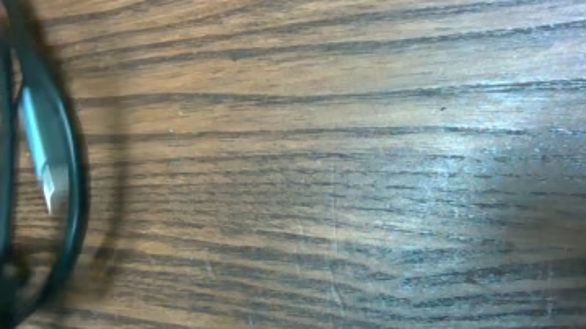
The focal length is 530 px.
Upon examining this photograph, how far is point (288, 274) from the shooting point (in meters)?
0.109

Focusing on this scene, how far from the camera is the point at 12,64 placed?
0.151 meters

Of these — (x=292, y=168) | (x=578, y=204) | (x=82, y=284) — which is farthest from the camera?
(x=82, y=284)

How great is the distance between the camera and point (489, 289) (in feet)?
0.307

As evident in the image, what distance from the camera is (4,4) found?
0.506 ft

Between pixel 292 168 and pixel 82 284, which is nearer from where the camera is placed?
pixel 292 168

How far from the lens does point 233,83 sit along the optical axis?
4.69 inches

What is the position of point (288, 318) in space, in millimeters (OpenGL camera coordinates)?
(-1, -32, -109)

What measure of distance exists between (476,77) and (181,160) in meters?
0.066

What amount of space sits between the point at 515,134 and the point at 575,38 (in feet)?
0.059

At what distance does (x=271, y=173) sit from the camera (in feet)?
0.371

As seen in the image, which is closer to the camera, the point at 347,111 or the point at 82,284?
the point at 347,111

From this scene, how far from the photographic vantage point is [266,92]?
115 millimetres

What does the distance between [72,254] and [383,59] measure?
0.092m

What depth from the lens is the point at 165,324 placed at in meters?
0.121

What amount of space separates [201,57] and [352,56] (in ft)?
0.120

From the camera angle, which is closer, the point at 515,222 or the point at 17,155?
the point at 515,222

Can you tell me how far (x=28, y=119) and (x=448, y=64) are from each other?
112 mm

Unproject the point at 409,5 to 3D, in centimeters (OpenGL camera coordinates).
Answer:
(2.2, 3.0, -10.4)

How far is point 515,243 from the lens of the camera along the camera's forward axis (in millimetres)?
93

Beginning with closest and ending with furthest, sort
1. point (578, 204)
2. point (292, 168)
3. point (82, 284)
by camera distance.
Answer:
1. point (578, 204)
2. point (292, 168)
3. point (82, 284)

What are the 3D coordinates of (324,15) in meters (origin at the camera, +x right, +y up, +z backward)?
(0.006, 0.030, -0.111)

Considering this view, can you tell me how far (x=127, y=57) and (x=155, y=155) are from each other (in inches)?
1.04
